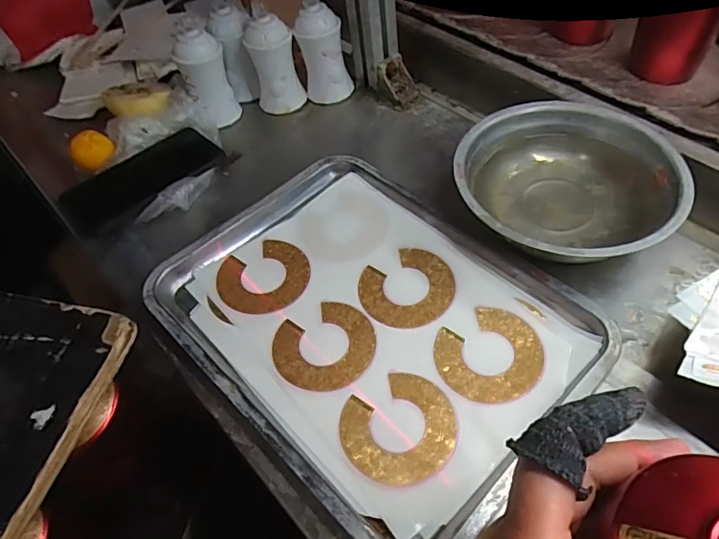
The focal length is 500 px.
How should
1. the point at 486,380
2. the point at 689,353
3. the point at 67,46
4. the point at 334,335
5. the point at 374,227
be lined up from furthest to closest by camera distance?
the point at 67,46, the point at 374,227, the point at 334,335, the point at 486,380, the point at 689,353

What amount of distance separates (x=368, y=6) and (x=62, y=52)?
1.497ft

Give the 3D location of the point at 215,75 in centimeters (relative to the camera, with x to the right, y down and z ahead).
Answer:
(-16.8, -22.7, 60.8)

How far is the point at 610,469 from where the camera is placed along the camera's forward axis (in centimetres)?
19.6

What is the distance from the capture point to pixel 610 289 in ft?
1.411

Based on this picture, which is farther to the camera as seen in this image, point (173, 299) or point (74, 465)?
point (173, 299)

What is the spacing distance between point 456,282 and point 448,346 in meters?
0.064

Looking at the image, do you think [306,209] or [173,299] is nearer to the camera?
[173,299]

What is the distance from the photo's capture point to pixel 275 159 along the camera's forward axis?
0.600 m

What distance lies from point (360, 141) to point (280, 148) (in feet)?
0.321

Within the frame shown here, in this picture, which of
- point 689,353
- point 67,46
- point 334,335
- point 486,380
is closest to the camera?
point 689,353

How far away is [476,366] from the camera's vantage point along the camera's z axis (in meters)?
0.389

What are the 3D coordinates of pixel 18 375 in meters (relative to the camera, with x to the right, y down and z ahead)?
(-0.225, 0.070, 0.341)

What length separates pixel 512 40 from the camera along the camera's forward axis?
642 mm

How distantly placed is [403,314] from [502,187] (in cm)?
17.5

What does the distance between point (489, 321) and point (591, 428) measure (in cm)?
23.2

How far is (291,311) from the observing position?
442mm

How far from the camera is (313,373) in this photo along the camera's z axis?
0.400 m

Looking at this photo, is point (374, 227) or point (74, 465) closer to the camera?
point (74, 465)

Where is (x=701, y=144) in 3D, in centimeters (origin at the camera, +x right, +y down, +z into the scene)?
(33.5, -12.3, 48.4)

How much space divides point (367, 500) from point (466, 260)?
0.222 meters

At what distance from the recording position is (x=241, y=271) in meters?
0.475

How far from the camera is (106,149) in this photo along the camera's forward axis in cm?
58.0
